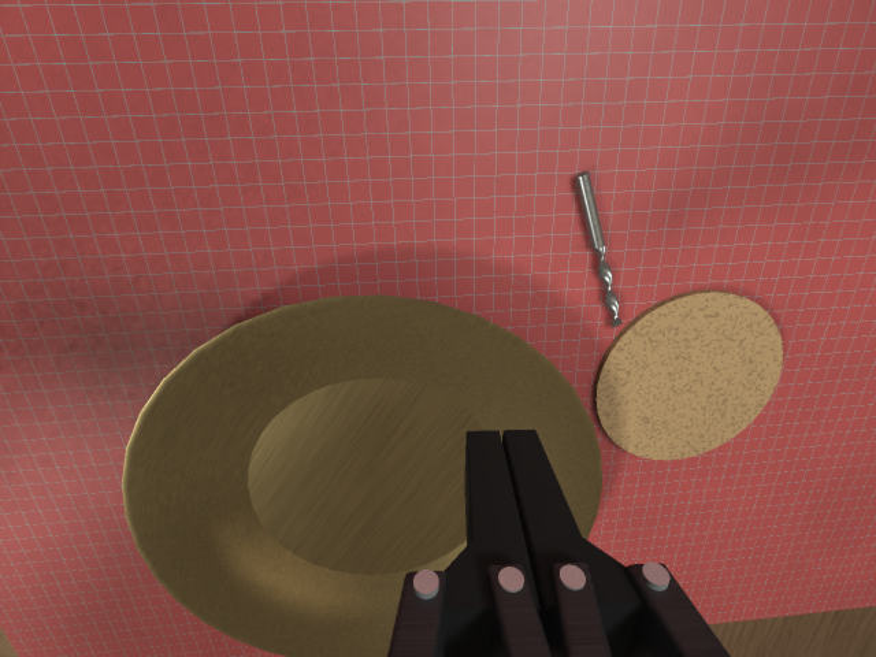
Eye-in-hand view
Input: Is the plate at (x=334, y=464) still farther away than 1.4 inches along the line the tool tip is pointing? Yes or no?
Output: Yes
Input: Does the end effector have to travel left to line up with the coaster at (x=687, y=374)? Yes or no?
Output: No
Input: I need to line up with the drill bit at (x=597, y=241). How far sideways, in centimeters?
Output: 5 centimeters right
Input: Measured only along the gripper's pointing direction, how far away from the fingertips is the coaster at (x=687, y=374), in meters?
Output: Around 0.09 meters
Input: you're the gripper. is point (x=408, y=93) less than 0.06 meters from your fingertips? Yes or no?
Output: No
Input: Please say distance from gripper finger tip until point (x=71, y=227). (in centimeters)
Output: Around 19 centimeters
